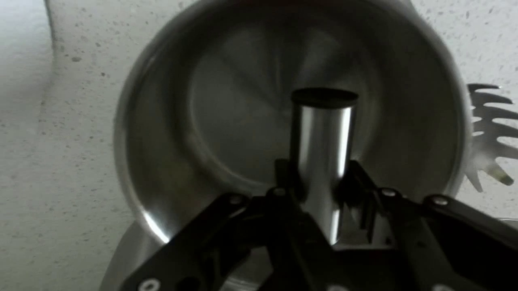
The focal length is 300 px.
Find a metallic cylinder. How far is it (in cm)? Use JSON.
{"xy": [322, 104], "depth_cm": 13.9}
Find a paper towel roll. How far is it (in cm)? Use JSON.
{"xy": [26, 35], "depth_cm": 18.9}
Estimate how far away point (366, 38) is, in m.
0.193
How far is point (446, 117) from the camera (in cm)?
14.4
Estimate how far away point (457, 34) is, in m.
0.218
